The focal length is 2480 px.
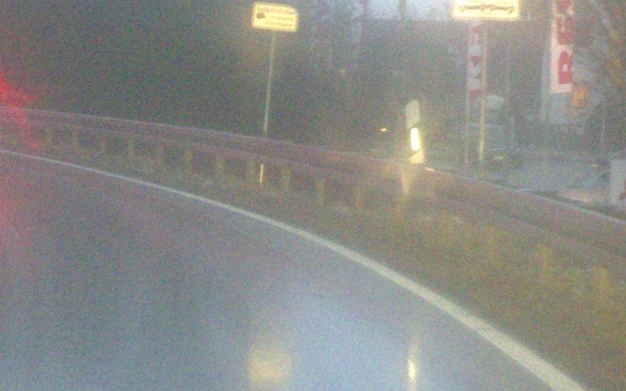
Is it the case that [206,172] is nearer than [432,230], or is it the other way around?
[432,230]

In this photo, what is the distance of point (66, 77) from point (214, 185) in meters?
28.8

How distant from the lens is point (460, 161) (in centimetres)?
2172

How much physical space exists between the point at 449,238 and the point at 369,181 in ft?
4.27

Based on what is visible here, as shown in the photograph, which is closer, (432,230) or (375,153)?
(375,153)

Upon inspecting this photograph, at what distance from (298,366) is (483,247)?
438 inches

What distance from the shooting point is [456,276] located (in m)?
19.2

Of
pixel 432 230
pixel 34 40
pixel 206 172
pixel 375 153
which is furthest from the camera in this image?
pixel 34 40

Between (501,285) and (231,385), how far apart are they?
1494 centimetres

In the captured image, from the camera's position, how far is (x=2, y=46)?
196ft

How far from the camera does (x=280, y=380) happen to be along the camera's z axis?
33.1m

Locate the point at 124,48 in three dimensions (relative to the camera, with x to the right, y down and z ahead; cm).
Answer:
(-373, -289, 4895)

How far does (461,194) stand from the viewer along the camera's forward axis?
21926 mm

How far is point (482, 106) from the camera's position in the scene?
22.1 metres

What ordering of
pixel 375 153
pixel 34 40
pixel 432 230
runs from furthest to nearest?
1. pixel 34 40
2. pixel 432 230
3. pixel 375 153

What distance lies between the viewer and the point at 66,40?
60968 millimetres

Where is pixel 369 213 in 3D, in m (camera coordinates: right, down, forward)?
(0.50, 0.15, 21.80)

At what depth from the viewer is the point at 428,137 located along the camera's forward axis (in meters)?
21.6

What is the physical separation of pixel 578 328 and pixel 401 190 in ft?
21.5

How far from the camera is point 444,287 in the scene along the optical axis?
1796cm

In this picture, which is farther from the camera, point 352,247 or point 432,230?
point 432,230

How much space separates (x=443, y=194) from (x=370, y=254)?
883mm

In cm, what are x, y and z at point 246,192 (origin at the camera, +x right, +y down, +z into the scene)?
(-87, -3, 3258)
